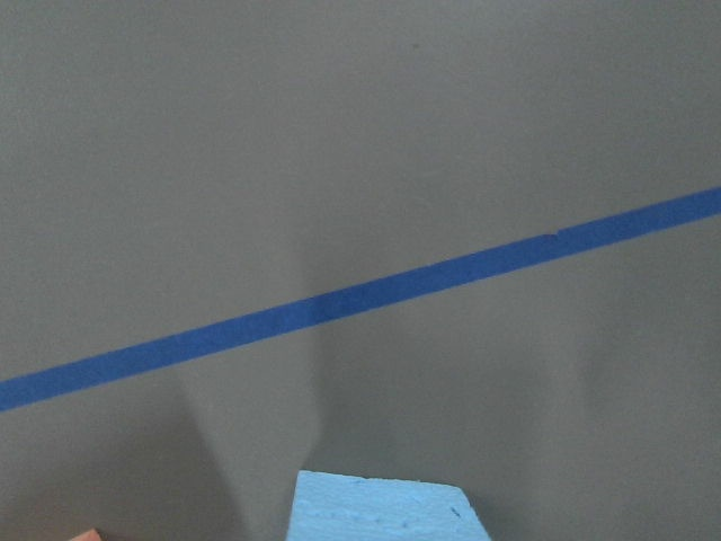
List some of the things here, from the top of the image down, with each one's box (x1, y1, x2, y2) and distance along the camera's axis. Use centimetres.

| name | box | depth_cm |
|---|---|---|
| blue tape strip | [0, 187, 721, 411] | 18.0 |
| light blue foam block | [286, 471, 490, 541] | 16.0 |

